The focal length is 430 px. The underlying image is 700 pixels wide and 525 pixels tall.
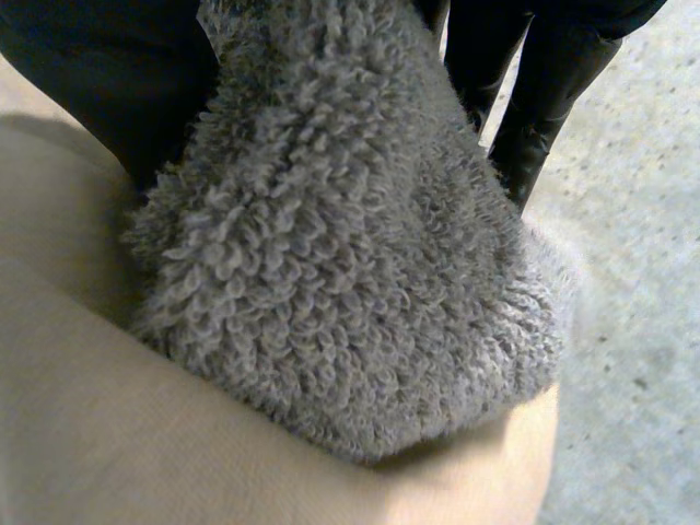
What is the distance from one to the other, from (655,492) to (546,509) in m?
0.10

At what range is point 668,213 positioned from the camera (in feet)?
1.45

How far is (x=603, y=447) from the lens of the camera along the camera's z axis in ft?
1.39

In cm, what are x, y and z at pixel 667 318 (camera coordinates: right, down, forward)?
(32.3, 6.0, 42.9)

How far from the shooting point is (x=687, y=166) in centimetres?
44.6

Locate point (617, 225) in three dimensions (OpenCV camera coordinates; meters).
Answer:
(0.287, -0.035, 0.453)

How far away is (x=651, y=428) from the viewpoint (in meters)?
0.42

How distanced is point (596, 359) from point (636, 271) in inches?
3.92

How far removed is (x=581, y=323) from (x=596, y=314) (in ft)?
0.06

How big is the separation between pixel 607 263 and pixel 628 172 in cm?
10.2

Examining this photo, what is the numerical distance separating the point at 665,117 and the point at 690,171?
64 millimetres

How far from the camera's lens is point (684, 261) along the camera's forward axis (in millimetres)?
433

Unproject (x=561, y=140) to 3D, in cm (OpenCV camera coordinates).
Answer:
(24.1, -13.2, 47.9)

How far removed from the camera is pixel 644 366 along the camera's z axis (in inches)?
16.82

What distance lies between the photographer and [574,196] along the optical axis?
18.38 inches

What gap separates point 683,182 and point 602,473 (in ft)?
1.01

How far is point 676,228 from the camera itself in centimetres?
44.0

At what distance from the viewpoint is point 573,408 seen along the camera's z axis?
0.44m
